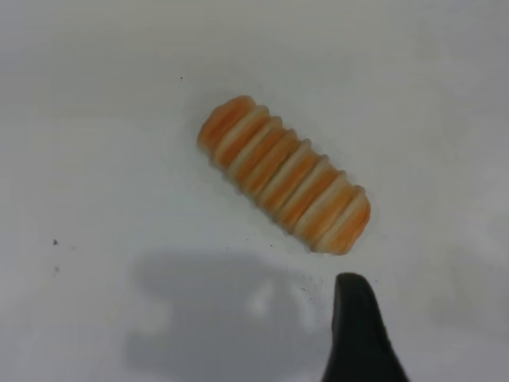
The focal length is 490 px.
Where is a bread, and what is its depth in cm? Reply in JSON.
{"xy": [308, 196], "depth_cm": 32.8}
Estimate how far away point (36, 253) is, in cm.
34.1
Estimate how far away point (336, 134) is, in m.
0.39
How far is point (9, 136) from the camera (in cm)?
35.9
